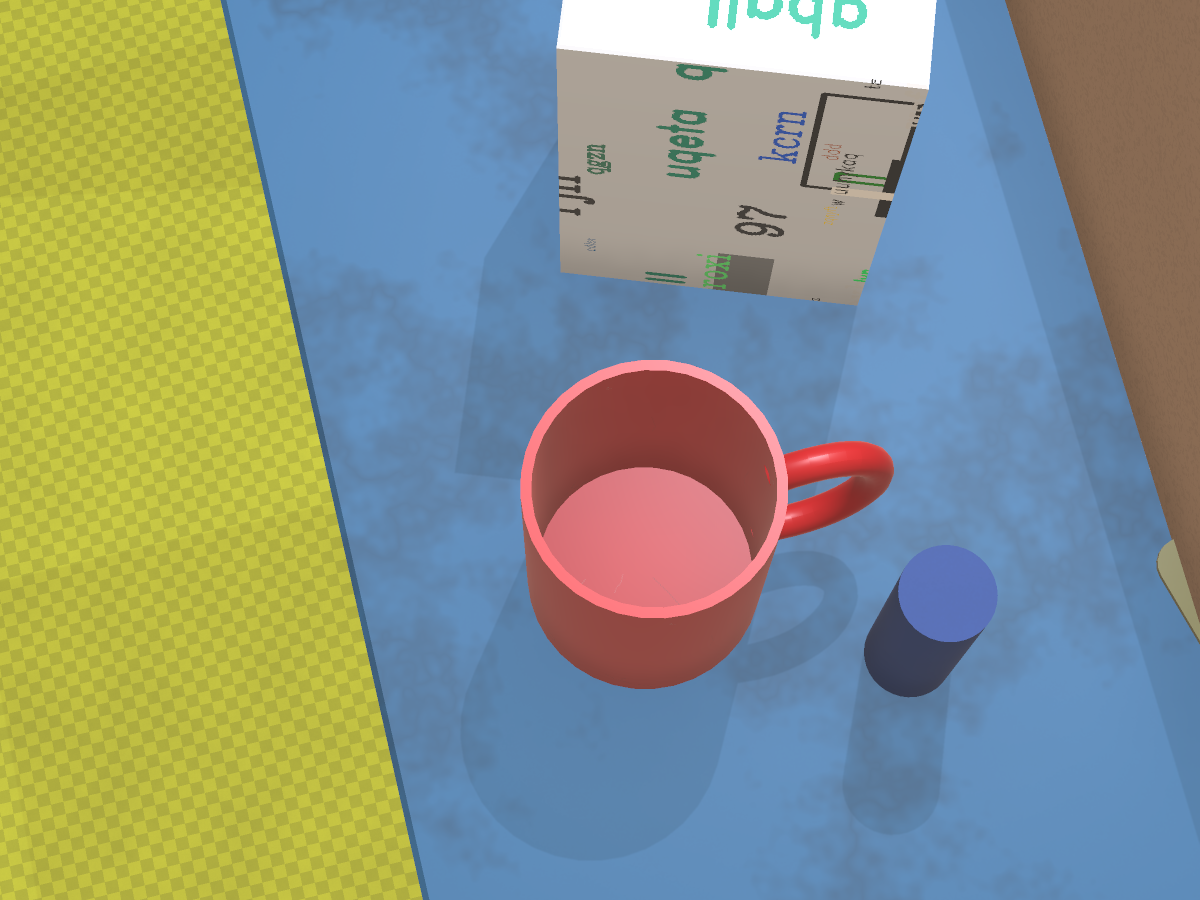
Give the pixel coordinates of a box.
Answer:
[736, 139]

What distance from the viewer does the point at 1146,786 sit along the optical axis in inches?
28.99

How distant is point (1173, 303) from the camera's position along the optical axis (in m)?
0.706

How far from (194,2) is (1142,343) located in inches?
43.42

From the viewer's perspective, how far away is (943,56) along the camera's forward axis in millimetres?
804

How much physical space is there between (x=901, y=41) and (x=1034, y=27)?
174mm

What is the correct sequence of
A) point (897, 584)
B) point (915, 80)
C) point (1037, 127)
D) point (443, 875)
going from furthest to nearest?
point (1037, 127), point (443, 875), point (897, 584), point (915, 80)

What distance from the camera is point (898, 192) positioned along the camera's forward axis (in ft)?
2.591

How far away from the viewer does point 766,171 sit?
2.240ft

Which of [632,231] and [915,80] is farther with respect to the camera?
[632,231]

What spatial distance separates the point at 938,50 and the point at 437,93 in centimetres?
16.6

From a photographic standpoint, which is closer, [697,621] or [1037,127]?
[697,621]

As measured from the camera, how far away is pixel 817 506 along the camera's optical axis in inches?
28.65

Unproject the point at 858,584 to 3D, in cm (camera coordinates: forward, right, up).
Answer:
(75.3, 8.0, -4.2)

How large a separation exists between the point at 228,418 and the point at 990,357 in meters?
0.928

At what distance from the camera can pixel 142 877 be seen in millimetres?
1538

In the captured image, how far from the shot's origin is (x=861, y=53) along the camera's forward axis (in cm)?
62.2

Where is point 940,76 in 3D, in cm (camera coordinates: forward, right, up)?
(80.2, 11.2, 12.3)
